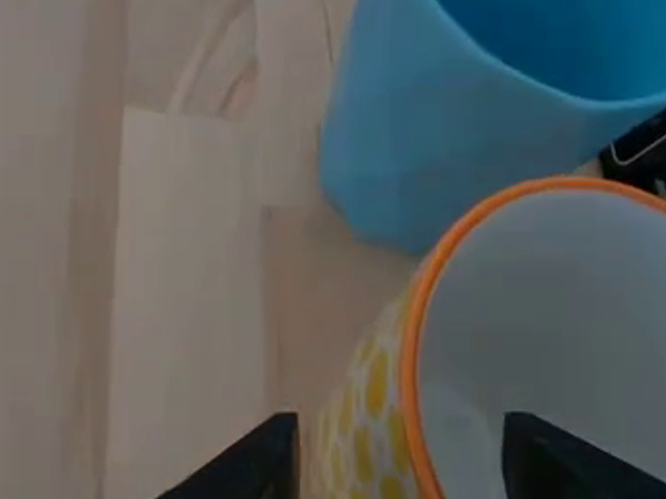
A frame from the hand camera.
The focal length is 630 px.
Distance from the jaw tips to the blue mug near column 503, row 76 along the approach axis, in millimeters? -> about 60 mm
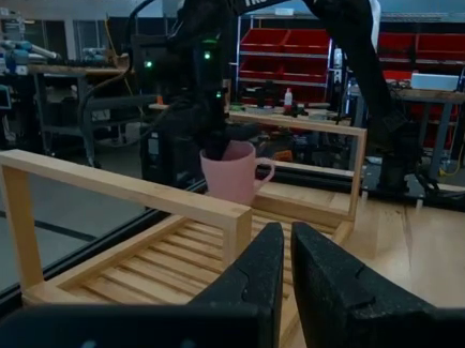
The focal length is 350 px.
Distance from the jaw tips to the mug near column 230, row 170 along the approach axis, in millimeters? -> about 401 mm
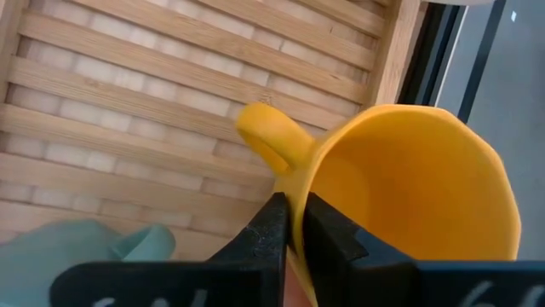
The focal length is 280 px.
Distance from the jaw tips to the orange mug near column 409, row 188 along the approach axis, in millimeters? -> about 26 mm
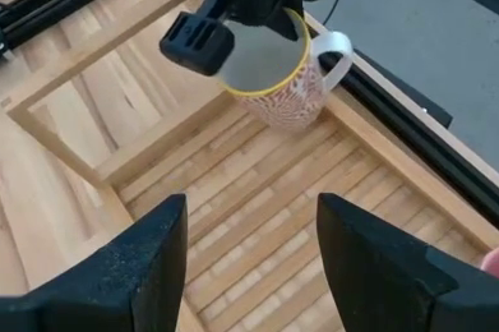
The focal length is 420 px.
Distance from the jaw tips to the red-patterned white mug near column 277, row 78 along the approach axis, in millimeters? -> about 233 mm
